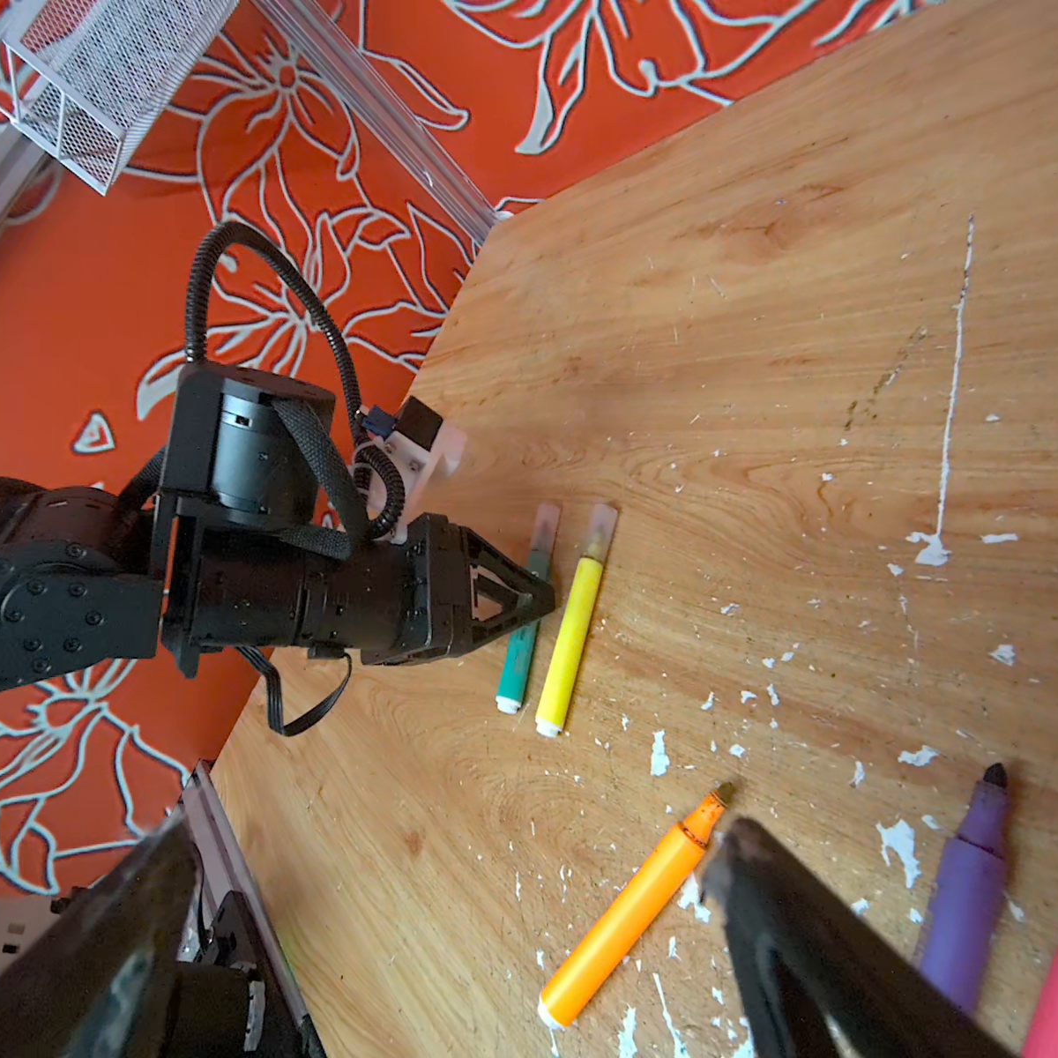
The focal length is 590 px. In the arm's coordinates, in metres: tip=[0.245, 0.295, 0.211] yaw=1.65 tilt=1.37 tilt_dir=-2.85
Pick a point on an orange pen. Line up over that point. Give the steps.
Orange pen: pixel (678, 853)
Where the gripper would land: (896, 1005)
Gap right in the picture ~ -0.054 m
Gap up in the picture ~ 0.052 m
Picture right, in the arm's axes = (cos(yaw), sin(yaw)) = (cos(1.65), sin(1.65)) = (-0.079, 0.997)
Picture up, in the arm's axes = (-sin(yaw), cos(yaw)) = (-0.997, -0.079)
Move = gap right * picture right + gap up * picture up = -0.054 * (-0.079, 0.997) + 0.052 * (-0.997, -0.079) = (-0.048, -0.058) m
New position = tip + move = (0.245, 0.295) + (-0.048, -0.058) = (0.197, 0.237) m
Distance to move = sqrt((-0.048)**2 + (-0.058)**2) = 0.075 m
Lined up before moving (within 0.02 m)? 0.075 >= 0.02, so no
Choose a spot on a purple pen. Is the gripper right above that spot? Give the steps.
Purple pen: pixel (965, 909)
Where the gripper would land: (896, 1005)
Gap right in the picture ~ 0.032 m
Gap up in the picture ~ 0.016 m
Picture right, in the arm's axes = (cos(yaw), sin(yaw)) = (cos(1.65), sin(1.65)) = (-0.079, 0.997)
Picture up, in the arm's axes = (-sin(yaw), cos(yaw)) = (-0.997, -0.079)
Move = gap right * picture right + gap up * picture up = 0.032 * (-0.079, 0.997) + 0.016 * (-0.997, -0.079) = (-0.018, 0.031) m
New position = tip + move = (0.245, 0.295) + (-0.018, 0.031) = (0.227, 0.326) m
Distance to move = sqrt((-0.018)**2 + 0.031**2) = 0.036 m
Lined up (within 0.02 m)? 0.036 >= 0.02, so no
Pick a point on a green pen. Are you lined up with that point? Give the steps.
Green pen: pixel (513, 685)
Where the gripper would land: (896, 1005)
Gap right in the picture ~ -0.132 m
Gap up in the picture ~ 0.160 m
Picture right, in the arm's axes = (cos(yaw), sin(yaw)) = (cos(1.65), sin(1.65)) = (-0.079, 0.997)
Picture up, in the arm's axes = (-sin(yaw), cos(yaw)) = (-0.997, -0.079)
Move = gap right * picture right + gap up * picture up = -0.132 * (-0.079, 0.997) + 0.160 * (-0.997, -0.079) = (-0.149, -0.144) m
New position = tip + move = (0.245, 0.295) + (-0.149, -0.144) = (0.096, 0.151) m
Distance to move = sqrt((-0.149)**2 + (-0.144)**2) = 0.207 m
Lined up (within 0.02 m)? 0.207 >= 0.02, so no
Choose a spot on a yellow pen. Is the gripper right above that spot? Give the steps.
Yellow pen: pixel (590, 570)
Where the gripper would land: (896, 1005)
Gap right in the picture ~ -0.063 m
Gap up in the picture ~ 0.202 m
Picture right, in the arm's axes = (cos(yaw), sin(yaw)) = (cos(1.65), sin(1.65)) = (-0.079, 0.997)
Picture up, in the arm's axes = (-sin(yaw), cos(yaw)) = (-0.997, -0.079)
Move = gap right * picture right + gap up * picture up = -0.063 * (-0.079, 0.997) + 0.202 * (-0.997, -0.079) = (-0.196, -0.079) m
New position = tip + move = (0.245, 0.295) + (-0.196, -0.079) = (0.049, 0.216) m
Distance to move = sqrt((-0.196)**2 + (-0.079)**2) = 0.211 m
Lined up (within 0.02 m)? 0.211 >= 0.02, so no
